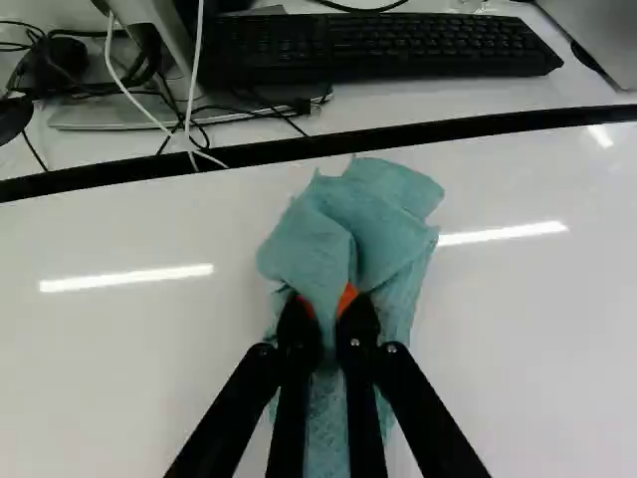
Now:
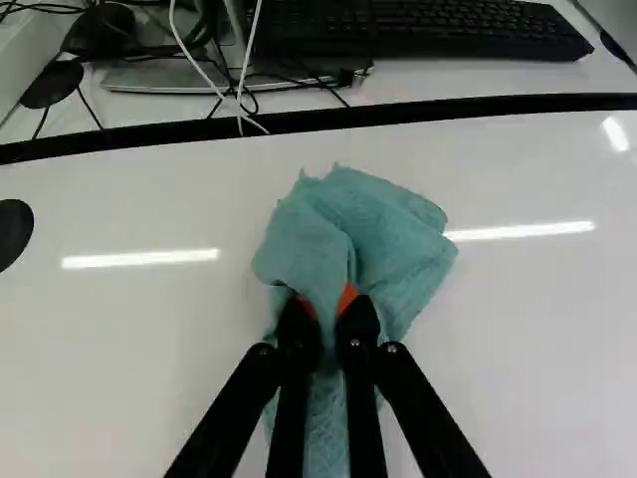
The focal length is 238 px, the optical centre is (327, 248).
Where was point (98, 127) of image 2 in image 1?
[43, 170]
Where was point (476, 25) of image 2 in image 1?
[438, 45]
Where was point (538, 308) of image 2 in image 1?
[510, 352]
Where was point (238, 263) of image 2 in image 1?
[183, 316]
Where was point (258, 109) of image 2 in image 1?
[209, 142]
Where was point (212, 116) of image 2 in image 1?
[162, 152]
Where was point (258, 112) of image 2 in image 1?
[210, 145]
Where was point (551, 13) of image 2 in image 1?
[519, 26]
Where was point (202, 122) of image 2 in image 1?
[154, 159]
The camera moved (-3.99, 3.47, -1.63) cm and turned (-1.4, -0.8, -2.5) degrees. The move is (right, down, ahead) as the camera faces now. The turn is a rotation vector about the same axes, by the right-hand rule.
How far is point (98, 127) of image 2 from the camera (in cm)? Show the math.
Same point in image 1: (43, 170)
Lens distortion: too large to triangulate
Depth by eye ≈ 27.0 cm
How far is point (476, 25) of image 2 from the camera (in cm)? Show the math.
Same point in image 1: (438, 45)
Lens distortion: too large to triangulate
Depth by eye ≈ 29.2 cm
